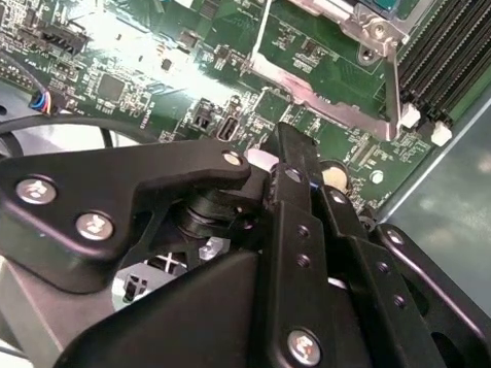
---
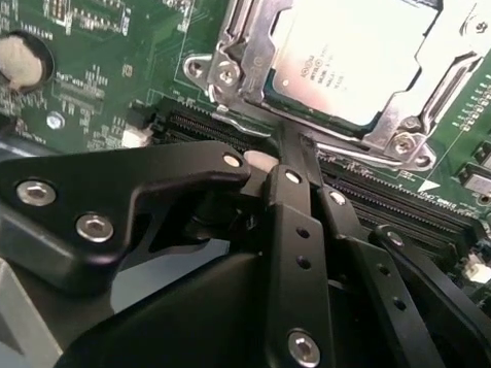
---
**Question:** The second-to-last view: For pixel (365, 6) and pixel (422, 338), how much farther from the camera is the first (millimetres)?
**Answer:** 98mm

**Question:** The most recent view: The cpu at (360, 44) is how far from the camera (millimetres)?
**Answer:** 131mm

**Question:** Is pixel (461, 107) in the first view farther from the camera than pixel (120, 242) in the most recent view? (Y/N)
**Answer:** Y

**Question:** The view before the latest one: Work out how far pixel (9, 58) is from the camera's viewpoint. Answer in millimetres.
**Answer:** 177mm

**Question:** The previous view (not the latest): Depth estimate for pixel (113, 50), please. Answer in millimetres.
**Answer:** 191mm

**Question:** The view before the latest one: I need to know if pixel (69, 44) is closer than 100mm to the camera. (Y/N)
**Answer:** N

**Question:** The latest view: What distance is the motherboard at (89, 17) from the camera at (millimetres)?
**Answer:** 151mm

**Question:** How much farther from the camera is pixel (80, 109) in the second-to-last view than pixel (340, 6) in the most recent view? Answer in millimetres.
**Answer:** 82mm

